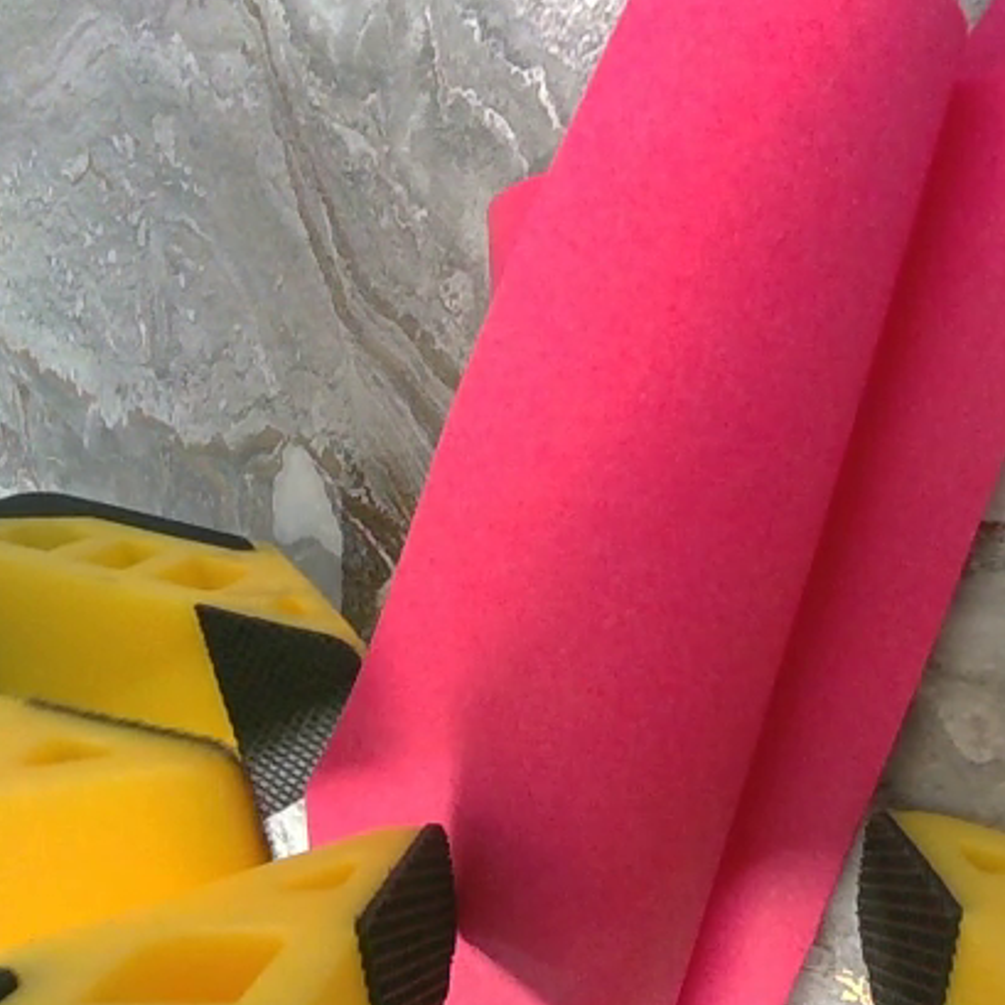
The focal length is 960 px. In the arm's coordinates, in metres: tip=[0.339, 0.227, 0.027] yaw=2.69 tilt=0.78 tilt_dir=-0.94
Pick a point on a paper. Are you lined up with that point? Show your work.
Paper: pixel (681, 561)
Spot straight below the gripper: (660, 865)
Offset right in the picture: about 0.011 m
Offset up in the picture: about 0.033 m
Picture right, in the arm's axes = (cos(yaw), sin(yaw)) = (cos(2.69), sin(2.69)) = (-0.900, 0.436)
Picture up, in the arm's axes = (-sin(yaw), cos(yaw)) = (-0.436, -0.900)
Move = offset right * picture right + offset up * picture up = 0.011 * (-0.900, 0.436) + 0.033 * (-0.436, -0.900) = (-0.024, -0.025) m
Target = tip + move = (0.339, 0.227) + (-0.024, -0.025) = (0.315, 0.202) m
Length of the move = sqrt((-0.024)^2 + (-0.025)^2) = 0.035 m
Lined up (within 0.02 m)? 0.035 >= 0.02, so no
